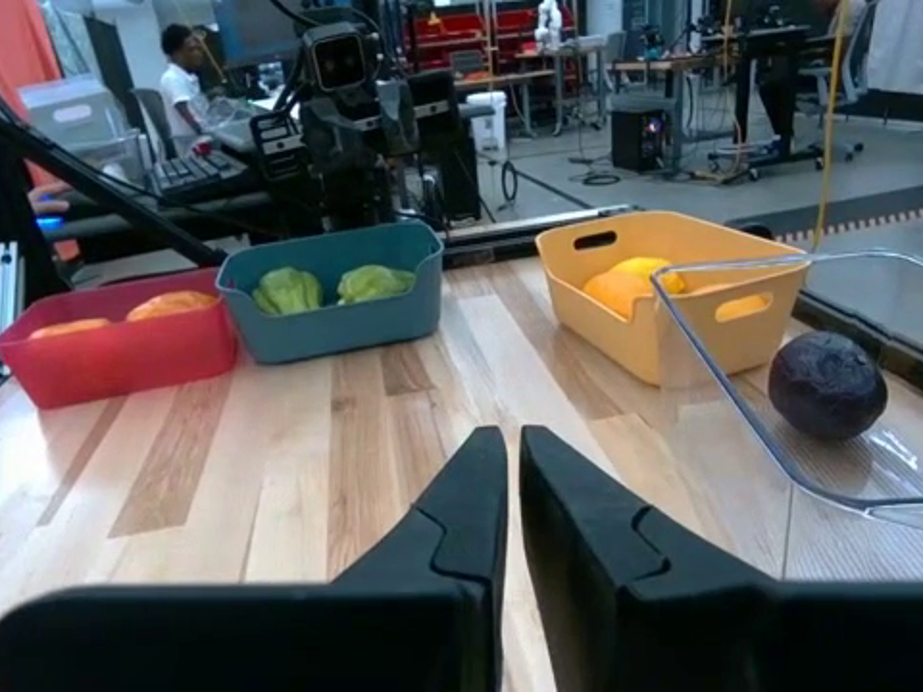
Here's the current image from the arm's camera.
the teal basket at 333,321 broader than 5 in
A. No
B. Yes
B
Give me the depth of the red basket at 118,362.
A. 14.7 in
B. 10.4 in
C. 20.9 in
C
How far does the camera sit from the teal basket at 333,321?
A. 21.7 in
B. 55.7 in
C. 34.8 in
A
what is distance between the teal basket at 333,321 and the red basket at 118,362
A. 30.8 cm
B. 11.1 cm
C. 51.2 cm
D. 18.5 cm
D
